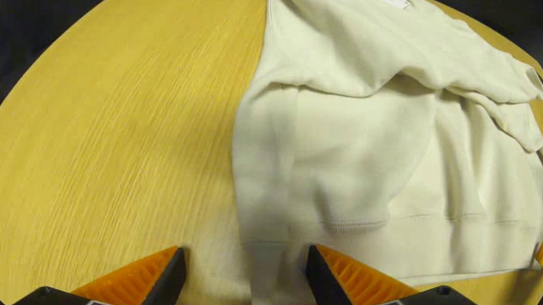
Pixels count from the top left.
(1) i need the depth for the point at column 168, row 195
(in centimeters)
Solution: approximately 16.3 cm
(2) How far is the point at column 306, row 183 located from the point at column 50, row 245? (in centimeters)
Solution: approximately 21.7 cm
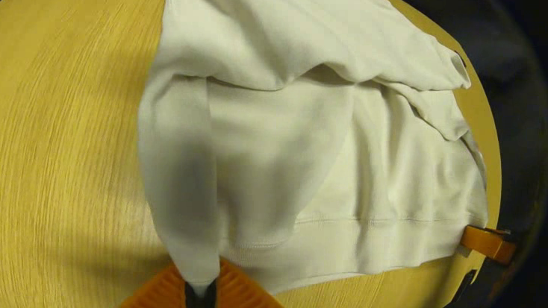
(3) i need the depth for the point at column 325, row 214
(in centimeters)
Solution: approximately 16.9 cm
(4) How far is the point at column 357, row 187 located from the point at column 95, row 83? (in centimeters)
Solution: approximately 22.3 cm
